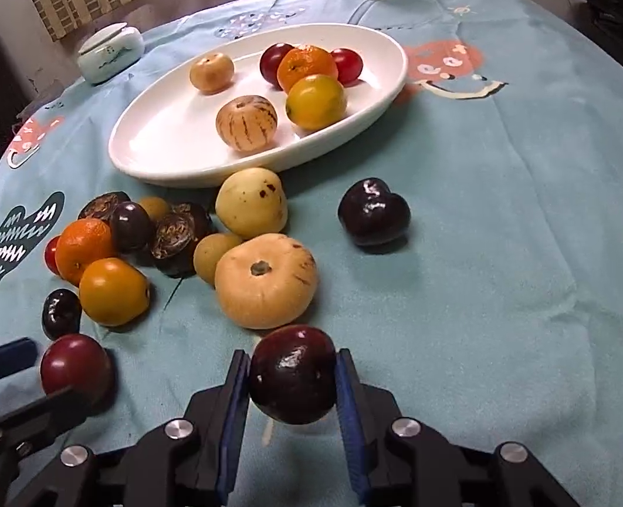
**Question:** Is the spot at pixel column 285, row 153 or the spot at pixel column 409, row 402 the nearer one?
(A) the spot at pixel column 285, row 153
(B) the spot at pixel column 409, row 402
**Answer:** B

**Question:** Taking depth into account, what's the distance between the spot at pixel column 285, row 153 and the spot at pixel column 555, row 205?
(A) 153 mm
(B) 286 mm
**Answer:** A

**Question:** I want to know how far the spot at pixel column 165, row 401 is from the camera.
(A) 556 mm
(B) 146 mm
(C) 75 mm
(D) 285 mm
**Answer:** B

